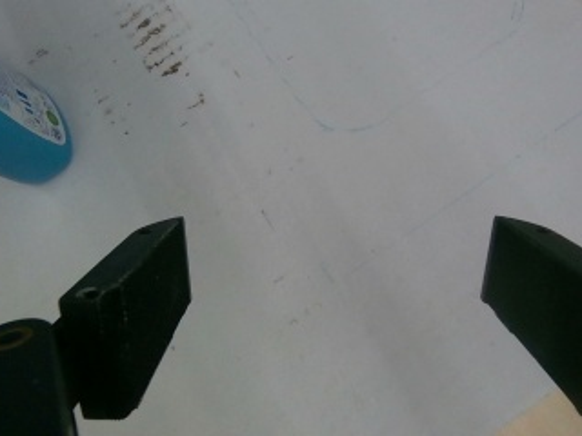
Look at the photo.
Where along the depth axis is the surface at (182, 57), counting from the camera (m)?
It's 0.287 m away.

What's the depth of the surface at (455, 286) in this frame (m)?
About 0.242 m.

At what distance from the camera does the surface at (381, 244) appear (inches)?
Somewhere near 9.9 in.

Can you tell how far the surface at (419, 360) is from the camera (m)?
It's 0.236 m away.

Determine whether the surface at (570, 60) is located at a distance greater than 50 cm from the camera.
No

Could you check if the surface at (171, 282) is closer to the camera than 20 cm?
Yes

